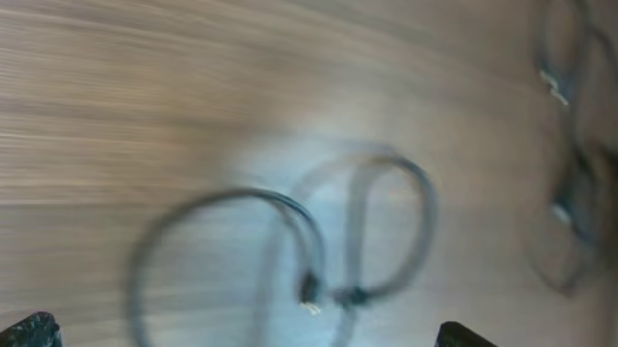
Query: I'd like the distance from the camera to the spot at <321, 332>. Give it in mm. A rough figure will do. Number only.
Result: 401
Query: In this picture, how far from the camera is the spot at <313, 224>, in mm? A rough figure will do. Number only.
Result: 385
Query: camera to the spot at <47, 109> longer than camera to the spot at <360, 286>? True or false?
Result: false
